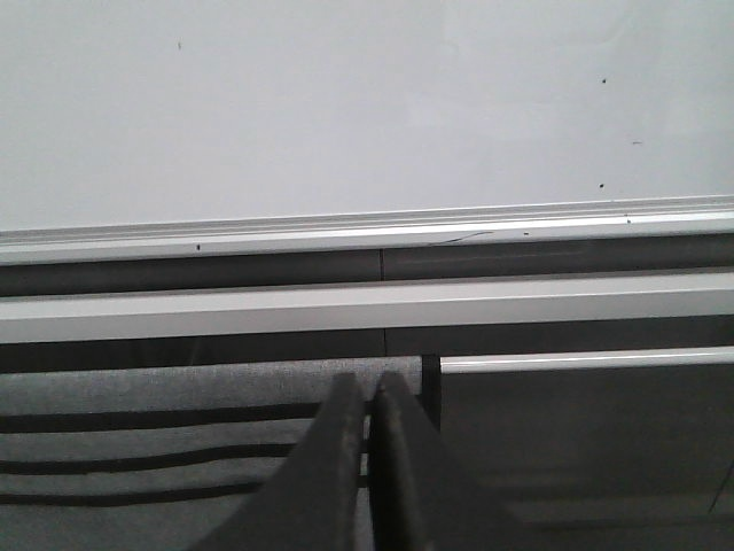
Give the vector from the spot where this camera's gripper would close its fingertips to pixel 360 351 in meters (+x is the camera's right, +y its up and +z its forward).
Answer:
(-0.004, -0.029, 0.234)

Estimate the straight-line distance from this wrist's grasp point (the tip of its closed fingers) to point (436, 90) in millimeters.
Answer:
173

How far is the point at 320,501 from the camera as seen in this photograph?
70 mm

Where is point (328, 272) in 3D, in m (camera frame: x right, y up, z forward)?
(-0.022, -0.011, 0.315)

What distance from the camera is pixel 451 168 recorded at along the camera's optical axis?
272 mm

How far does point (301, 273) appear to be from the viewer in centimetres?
31.6

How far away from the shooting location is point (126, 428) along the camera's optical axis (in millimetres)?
370

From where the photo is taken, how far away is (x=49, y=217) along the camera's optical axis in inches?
11.36

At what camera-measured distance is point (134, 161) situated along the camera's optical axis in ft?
0.889

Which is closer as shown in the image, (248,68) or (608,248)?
(248,68)

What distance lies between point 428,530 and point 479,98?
0.217 m

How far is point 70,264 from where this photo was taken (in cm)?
31.1

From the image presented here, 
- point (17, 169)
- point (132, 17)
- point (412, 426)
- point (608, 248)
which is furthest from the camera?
point (608, 248)

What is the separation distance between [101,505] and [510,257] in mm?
342

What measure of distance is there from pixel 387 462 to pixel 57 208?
10.33 inches

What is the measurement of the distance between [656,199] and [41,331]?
0.340m

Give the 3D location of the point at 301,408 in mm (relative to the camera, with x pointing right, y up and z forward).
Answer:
(-43, -100, 363)

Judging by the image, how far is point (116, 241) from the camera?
29.6 cm

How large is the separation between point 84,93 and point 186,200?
0.064 metres

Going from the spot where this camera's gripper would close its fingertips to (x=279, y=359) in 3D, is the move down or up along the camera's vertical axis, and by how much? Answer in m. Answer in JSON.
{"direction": "down", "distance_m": 0.034}

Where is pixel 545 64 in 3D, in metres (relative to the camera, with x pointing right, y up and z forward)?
(0.076, 0.080, 0.244)

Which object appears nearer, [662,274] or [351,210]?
[351,210]

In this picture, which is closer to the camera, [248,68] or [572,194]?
[248,68]

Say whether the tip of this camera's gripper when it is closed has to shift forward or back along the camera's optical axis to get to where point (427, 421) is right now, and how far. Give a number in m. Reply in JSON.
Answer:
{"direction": "back", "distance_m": 0.024}

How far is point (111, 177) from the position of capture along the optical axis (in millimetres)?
276

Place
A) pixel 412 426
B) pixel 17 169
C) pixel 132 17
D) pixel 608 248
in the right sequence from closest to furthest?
pixel 412 426 → pixel 132 17 → pixel 17 169 → pixel 608 248

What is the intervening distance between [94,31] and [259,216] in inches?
4.19
